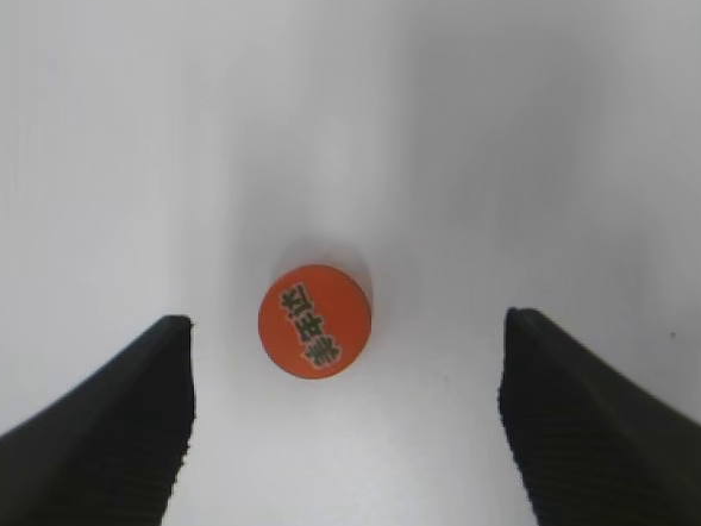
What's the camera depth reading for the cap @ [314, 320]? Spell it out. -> six inches
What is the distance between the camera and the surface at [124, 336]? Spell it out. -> six inches
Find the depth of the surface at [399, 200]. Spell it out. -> six inches
